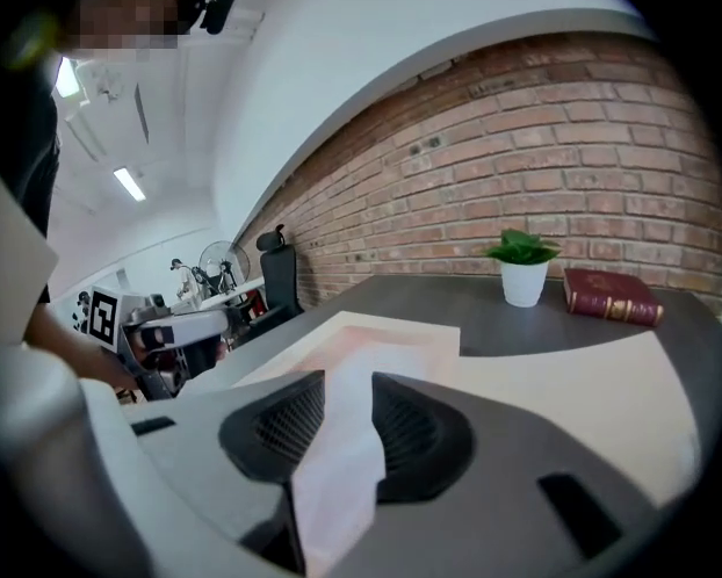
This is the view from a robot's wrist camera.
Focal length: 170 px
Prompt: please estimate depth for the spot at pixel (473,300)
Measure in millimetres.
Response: 407mm

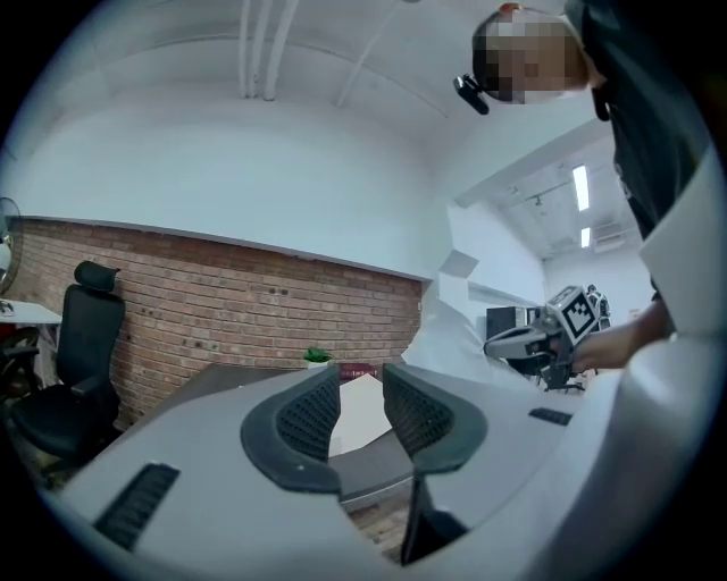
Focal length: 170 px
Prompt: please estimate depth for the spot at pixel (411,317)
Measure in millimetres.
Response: 1365mm

